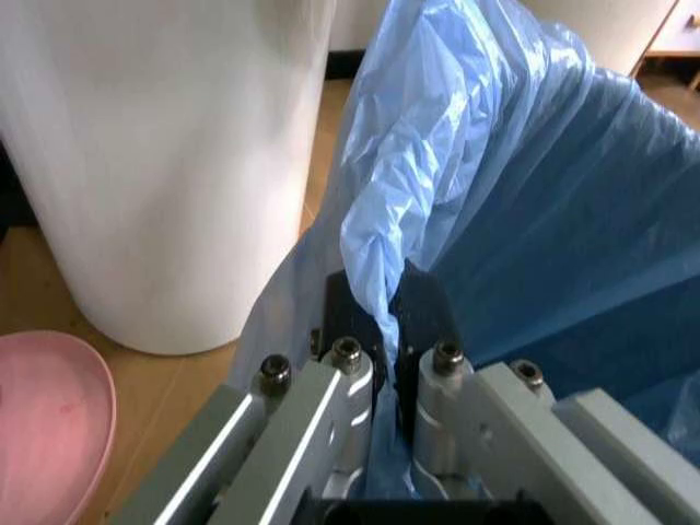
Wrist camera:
As for the spot at pixel (54, 84) and the spot at pixel (67, 477), the farther away is the spot at pixel (67, 477).
Of the spot at pixel (233, 422) and the spot at pixel (606, 154), the one nearer the lens is the spot at pixel (233, 422).
The estimated depth of the spot at pixel (170, 351) from the camera is 47 centimetres.
Relative to the camera, the spot at pixel (270, 448) sits at a depth of 7 centimetres.
Seen from the camera, the spot at pixel (401, 51) lies at a depth of 13 centimetres.
distance from the spot at pixel (270, 448) to the spot at pixel (170, 351) is roughly 47 centimetres
From the spot at pixel (401, 51) to the spot at pixel (233, 422) it is 11 centimetres.
